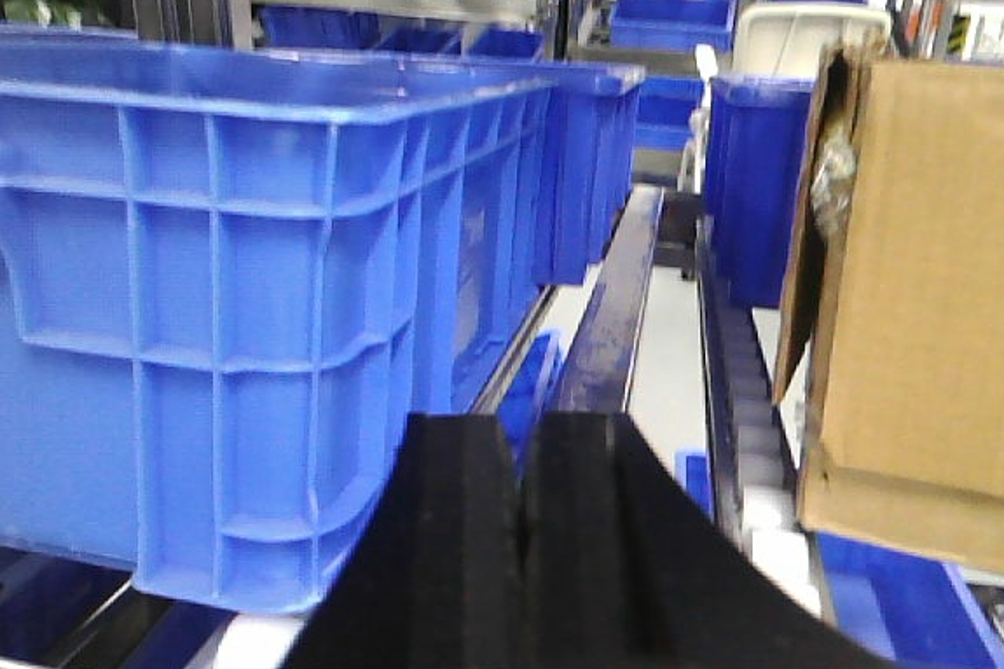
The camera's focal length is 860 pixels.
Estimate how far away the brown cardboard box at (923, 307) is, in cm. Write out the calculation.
True span ~ 19.3 cm
Edges: (923, 60), (923, 554)
Span in the image = 554 - 60 = 494 px
Distance from the camera = focal length * true span / span in the image = 860 * 19.3 / 494 = 33.6 cm
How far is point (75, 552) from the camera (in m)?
0.299
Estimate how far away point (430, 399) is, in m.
0.388
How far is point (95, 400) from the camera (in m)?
0.279
